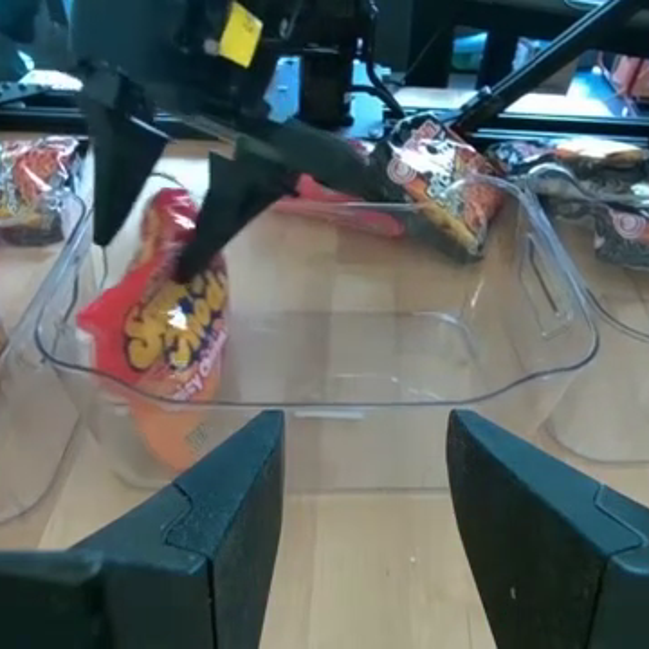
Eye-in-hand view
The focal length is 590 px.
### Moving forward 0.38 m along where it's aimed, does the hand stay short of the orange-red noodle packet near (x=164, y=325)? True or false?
False.

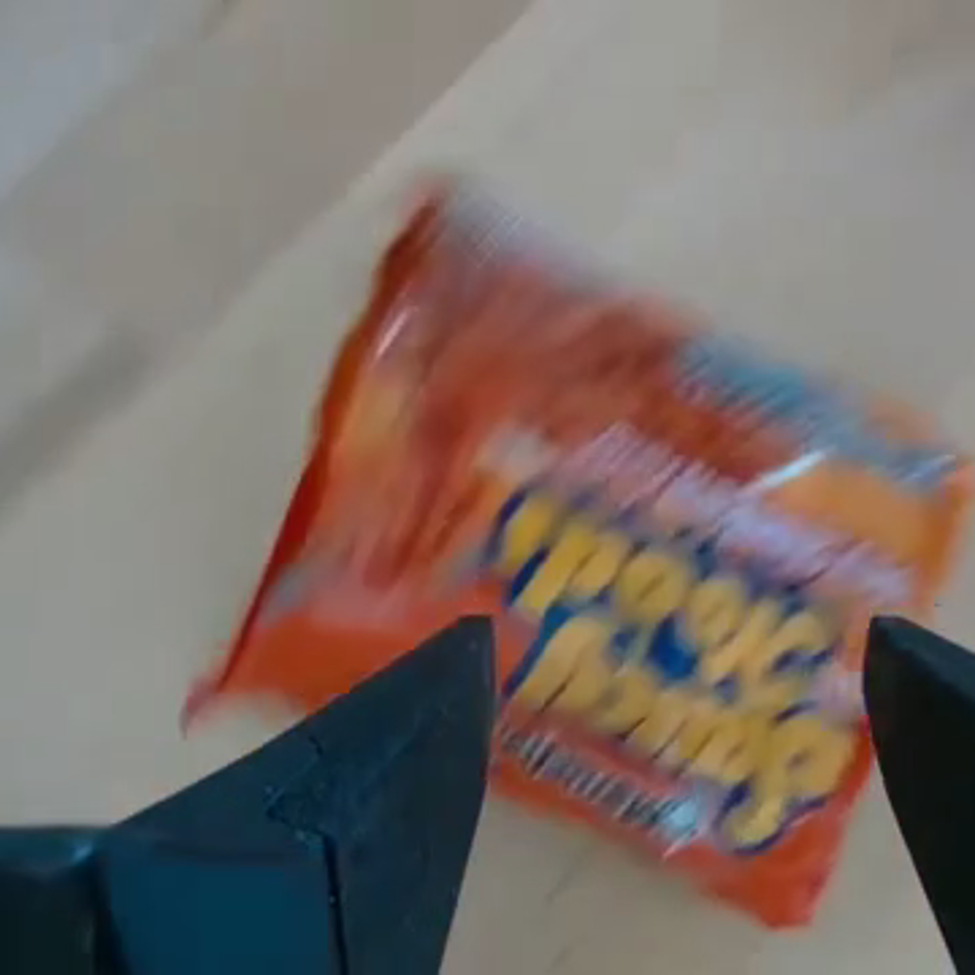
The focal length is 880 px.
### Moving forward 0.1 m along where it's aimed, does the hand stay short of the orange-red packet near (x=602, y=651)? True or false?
False.

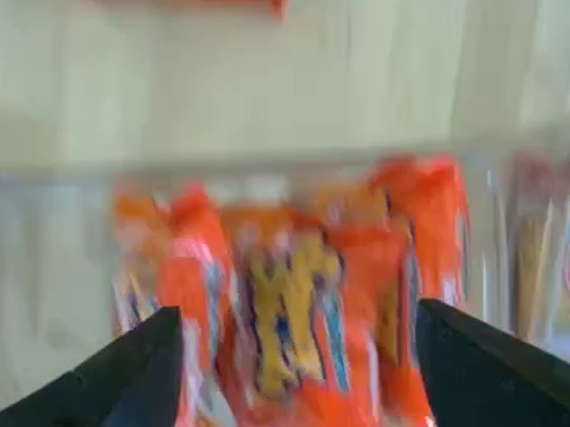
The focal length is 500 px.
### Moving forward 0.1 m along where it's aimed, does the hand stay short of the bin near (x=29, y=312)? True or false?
True.

